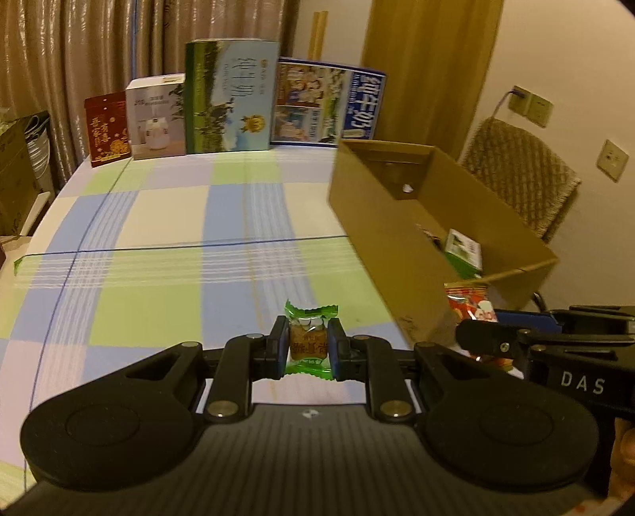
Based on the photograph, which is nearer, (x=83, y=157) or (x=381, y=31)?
(x=381, y=31)

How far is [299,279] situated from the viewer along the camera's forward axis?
15.59 inches

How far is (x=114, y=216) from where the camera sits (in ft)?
1.43

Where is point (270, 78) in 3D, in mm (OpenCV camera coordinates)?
(-85, -375, 562)

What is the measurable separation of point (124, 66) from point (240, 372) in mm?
1590

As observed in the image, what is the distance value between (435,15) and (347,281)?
82.9 centimetres

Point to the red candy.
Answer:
(472, 308)

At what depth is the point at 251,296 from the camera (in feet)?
1.19

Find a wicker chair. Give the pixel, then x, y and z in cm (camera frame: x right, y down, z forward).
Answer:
[520, 174], at (62.8, -23.1, 70.2)

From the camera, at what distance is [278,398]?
0.27 metres

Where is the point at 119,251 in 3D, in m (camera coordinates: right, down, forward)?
(-0.287, 0.000, 0.382)

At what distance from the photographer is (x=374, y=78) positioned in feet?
2.07

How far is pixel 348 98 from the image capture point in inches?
25.96

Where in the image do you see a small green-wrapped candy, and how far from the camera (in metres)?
(309, 341), 0.127 metres

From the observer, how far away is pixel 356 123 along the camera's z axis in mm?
712

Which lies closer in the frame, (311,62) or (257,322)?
(257,322)

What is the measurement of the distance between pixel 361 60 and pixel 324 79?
173 mm

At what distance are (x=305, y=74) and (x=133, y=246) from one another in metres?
0.53

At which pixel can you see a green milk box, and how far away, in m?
(231, 101), 0.571 m

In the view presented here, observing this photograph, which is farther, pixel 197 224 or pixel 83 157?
pixel 83 157

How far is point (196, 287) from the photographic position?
1.179 feet
